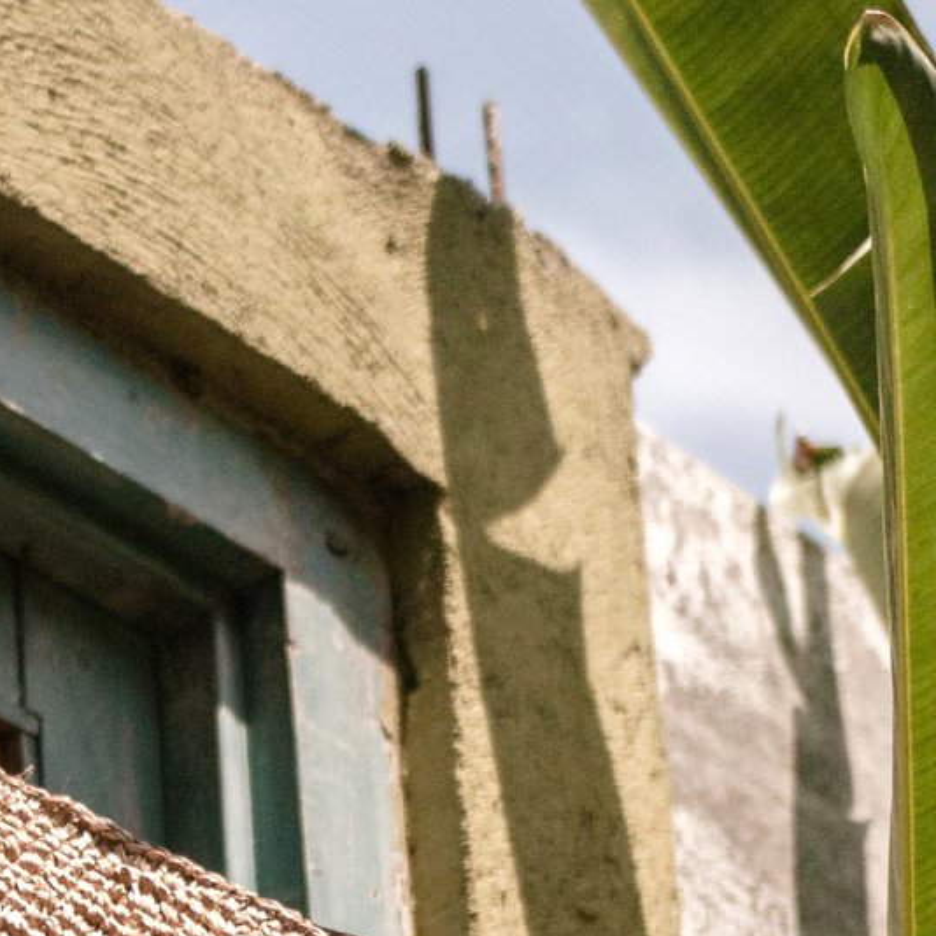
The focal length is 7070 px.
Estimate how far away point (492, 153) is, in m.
2.939
